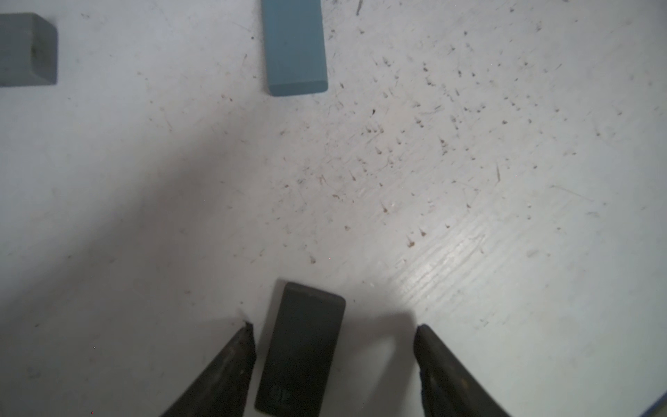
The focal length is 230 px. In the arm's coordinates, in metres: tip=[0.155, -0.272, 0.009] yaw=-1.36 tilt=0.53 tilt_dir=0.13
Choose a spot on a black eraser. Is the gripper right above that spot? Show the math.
Black eraser: pixel (301, 350)
Going straight down, the gripper lands at: (332, 336)
Gap right in the picture ≈ -0.012 m
Gap up in the picture ≈ -0.003 m
Picture right, in the arm's axes = (cos(yaw), sin(yaw)) = (cos(-1.36), sin(-1.36)) = (0.209, -0.978)
Picture up, in the arm's axes = (-sin(yaw), cos(yaw)) = (0.978, 0.209)
Move = gap right * picture right + gap up * picture up = -0.012 * (0.209, -0.978) + (-0.003) * (0.978, 0.209) = (-0.005, 0.011) m
Goal = tip + move = (0.155, -0.272) + (-0.005, 0.011) = (0.150, -0.261) m
Distance to move = sqrt((-0.005)^2 + 0.011^2) = 0.012 m
Lined up (within 0.02 m)? 0.012 < 0.02, so yes
